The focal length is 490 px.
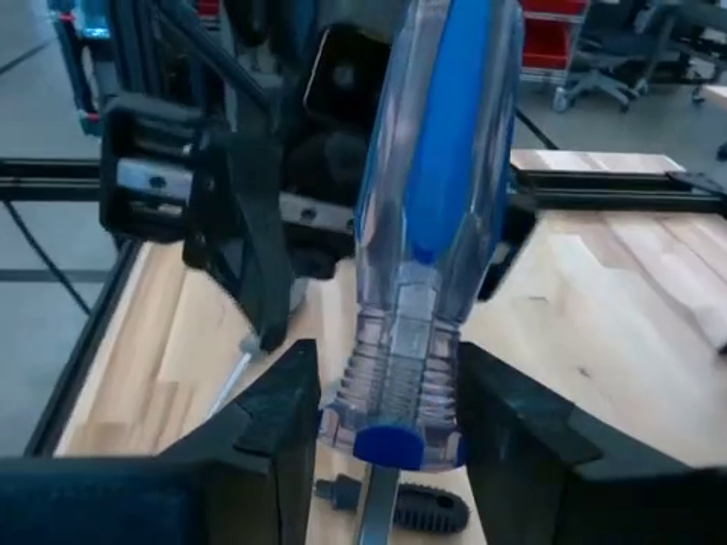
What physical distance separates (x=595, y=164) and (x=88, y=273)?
59.26 inches

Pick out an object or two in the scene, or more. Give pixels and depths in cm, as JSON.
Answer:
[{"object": "handle", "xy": [396, 385], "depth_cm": 8.9}]

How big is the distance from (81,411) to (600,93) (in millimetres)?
4078

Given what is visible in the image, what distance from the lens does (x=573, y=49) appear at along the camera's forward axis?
3.229 meters

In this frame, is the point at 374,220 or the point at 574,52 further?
the point at 574,52

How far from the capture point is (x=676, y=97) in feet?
12.108

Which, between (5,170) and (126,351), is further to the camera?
(5,170)

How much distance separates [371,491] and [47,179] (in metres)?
0.619

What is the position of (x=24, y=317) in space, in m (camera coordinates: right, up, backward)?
(-1.057, -0.140, -1.463)

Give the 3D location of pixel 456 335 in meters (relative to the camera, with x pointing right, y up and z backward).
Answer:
(0.018, -0.012, -0.095)

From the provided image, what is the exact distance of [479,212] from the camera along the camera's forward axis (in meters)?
0.093

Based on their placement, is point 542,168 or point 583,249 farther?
point 542,168

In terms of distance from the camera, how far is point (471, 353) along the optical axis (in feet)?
0.323

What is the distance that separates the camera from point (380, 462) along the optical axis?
0.088m

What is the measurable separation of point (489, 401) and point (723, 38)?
4.315 meters

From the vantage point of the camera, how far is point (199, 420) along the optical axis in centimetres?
34.5

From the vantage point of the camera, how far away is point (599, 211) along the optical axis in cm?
63.8

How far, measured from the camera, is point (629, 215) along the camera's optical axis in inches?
24.95
